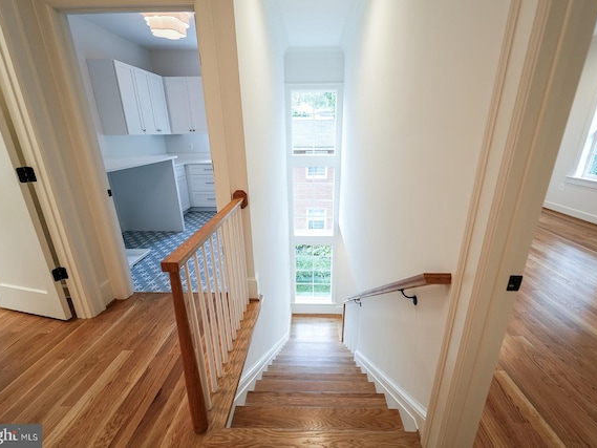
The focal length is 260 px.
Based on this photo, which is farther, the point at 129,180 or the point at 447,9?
the point at 129,180

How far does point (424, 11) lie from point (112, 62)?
11.8 ft

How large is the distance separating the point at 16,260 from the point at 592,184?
22.5 ft

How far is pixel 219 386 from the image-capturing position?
1.37m

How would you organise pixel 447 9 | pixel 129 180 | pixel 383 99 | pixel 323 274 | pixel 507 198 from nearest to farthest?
1. pixel 507 198
2. pixel 447 9
3. pixel 383 99
4. pixel 129 180
5. pixel 323 274

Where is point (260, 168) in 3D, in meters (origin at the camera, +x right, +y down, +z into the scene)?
(-0.32, -0.48, 2.21)

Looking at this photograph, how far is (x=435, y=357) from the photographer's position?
1130 millimetres

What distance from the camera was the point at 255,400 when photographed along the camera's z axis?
1.82 m

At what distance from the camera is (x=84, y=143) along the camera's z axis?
1.84 m

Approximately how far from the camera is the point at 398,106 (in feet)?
5.32

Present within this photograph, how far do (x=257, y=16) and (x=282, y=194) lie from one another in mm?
2090

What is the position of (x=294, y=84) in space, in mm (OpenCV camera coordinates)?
(-63, -2324, 4280)

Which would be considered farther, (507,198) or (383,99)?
(383,99)

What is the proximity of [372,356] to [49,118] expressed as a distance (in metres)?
2.98

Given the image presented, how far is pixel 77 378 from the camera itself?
151 centimetres

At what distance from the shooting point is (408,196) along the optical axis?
1.47 meters

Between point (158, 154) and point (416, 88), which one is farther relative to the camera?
point (158, 154)

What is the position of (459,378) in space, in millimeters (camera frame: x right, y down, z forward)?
(615, 589, 965)

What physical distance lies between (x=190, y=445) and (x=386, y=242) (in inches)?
63.3

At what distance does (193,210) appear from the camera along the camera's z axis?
5.09m

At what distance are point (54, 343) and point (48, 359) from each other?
0.15 metres

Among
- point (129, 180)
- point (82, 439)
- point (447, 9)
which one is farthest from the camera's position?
point (129, 180)

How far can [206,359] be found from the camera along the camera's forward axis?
143cm
